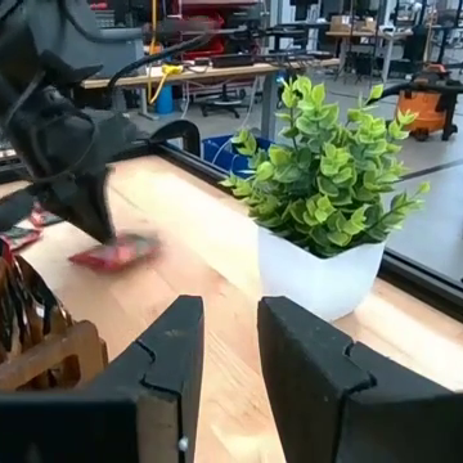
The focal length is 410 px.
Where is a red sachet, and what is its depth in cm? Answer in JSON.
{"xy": [131, 248], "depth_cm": 41.8}
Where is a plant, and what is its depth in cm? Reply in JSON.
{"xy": [318, 184], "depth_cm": 24.5}
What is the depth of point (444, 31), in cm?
435.1
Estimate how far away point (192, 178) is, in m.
0.593
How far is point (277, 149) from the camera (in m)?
0.244
